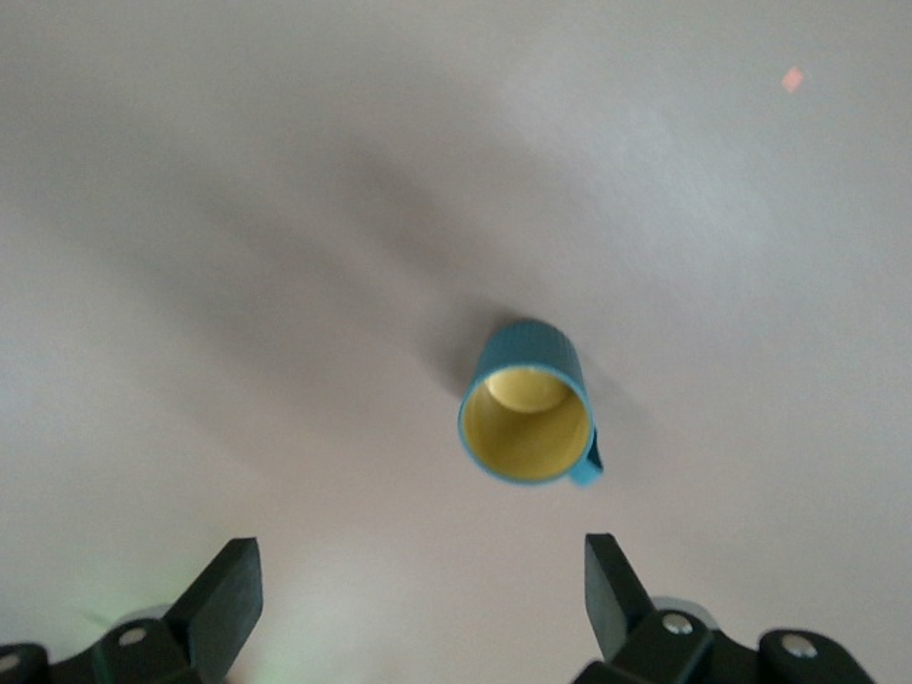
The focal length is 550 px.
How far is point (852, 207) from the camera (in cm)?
34.1
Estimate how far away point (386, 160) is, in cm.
37.4
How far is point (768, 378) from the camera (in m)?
0.386
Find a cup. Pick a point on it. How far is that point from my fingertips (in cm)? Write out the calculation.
Where the fingertips would meet: at (423, 545), depth ~ 16.4 cm
Cup: at (526, 423), depth ~ 39.9 cm
Forward = object depth - fingertip depth = 39.9 - 16.4 = 23.5 cm
Right of the fingertips ~ 5.9 cm
Down from the fingertips ~ -0.2 cm
Distance = sqrt(forward**2 + right**2 + down**2) = sqrt(23.5**2 + 5.9**2 + (-0.2)**2) = 24.2 cm
